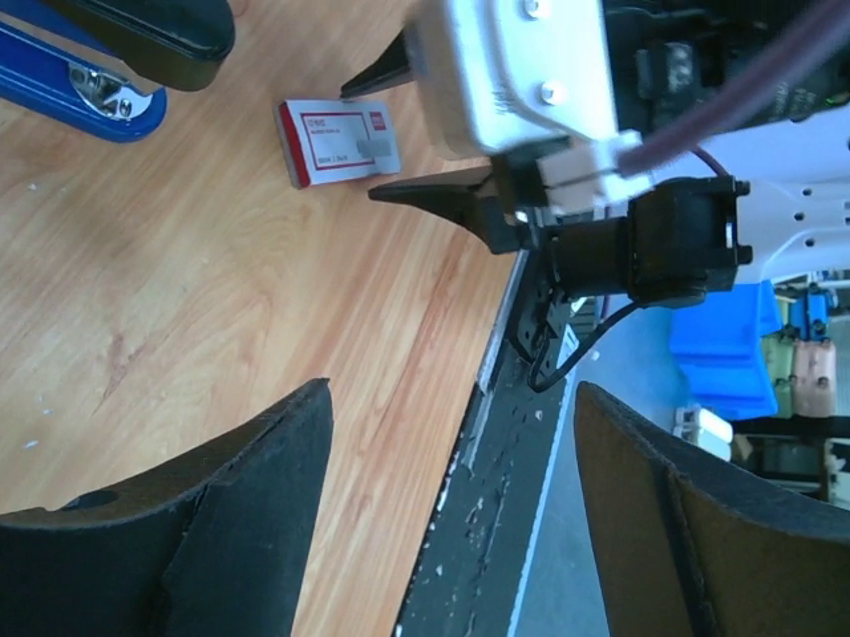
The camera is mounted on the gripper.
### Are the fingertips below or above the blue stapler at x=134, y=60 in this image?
below

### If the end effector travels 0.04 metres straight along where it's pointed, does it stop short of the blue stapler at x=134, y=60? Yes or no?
yes

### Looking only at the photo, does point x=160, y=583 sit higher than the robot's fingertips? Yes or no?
no

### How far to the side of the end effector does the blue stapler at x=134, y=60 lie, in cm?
left by 9.1 centimetres

